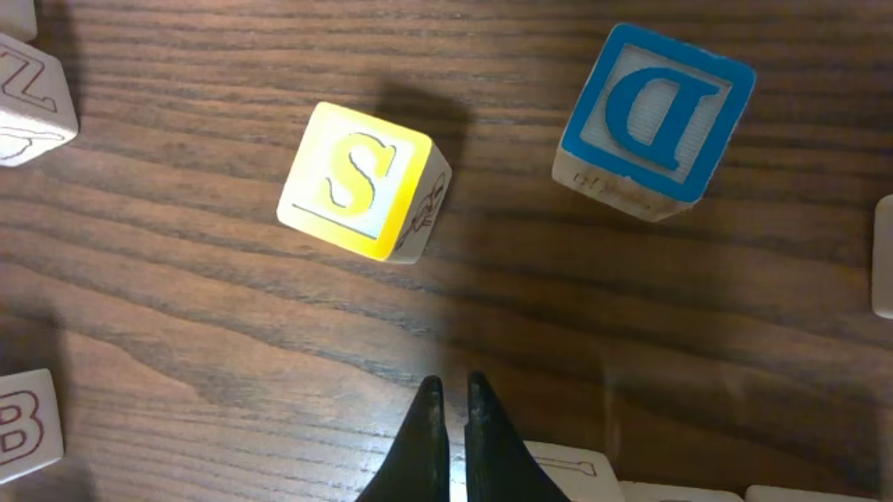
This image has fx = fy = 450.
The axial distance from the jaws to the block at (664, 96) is 0.025 m.
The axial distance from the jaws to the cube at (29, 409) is 0.033 m.
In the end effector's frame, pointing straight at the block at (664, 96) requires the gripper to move up.
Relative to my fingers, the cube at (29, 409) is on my left.
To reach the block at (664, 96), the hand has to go right.
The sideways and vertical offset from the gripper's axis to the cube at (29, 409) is 0.128 m to the left and 0.032 m down.
